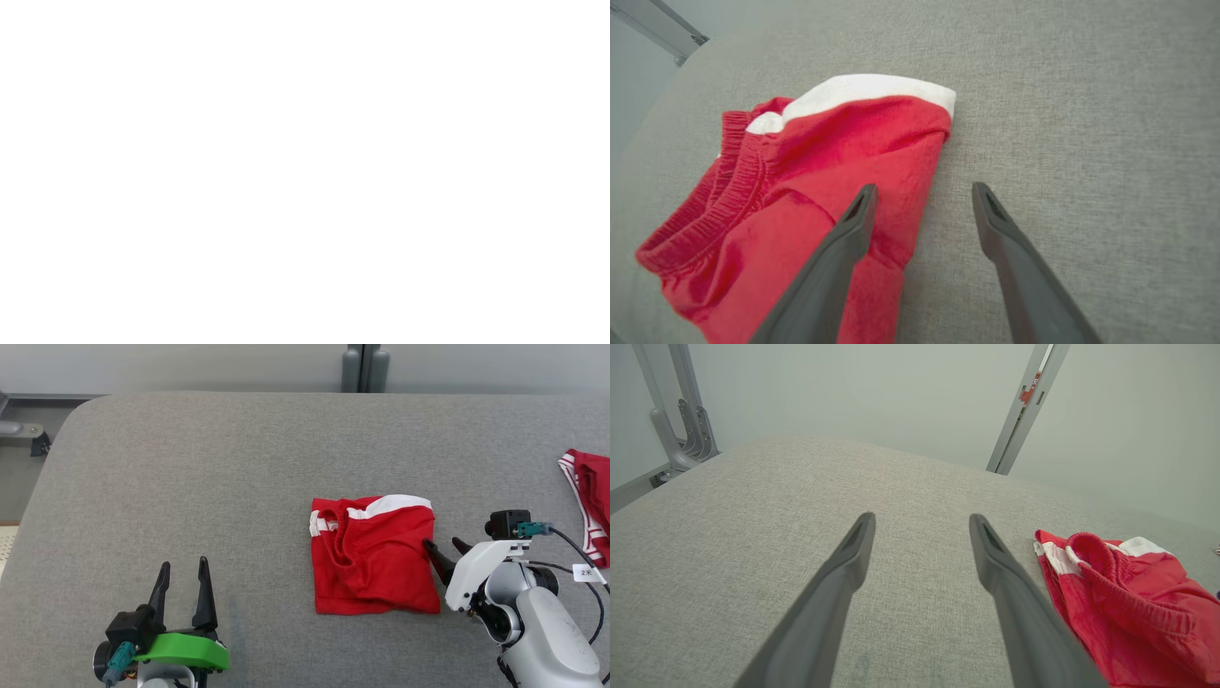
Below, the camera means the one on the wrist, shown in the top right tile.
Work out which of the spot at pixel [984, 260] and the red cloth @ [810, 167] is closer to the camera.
spot at pixel [984, 260]
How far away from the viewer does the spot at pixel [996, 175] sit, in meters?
0.136
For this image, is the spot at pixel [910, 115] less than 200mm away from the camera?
Yes
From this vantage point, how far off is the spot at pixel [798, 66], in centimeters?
24.8
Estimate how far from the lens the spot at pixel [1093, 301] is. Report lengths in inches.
4.1
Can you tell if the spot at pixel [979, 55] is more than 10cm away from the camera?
Yes
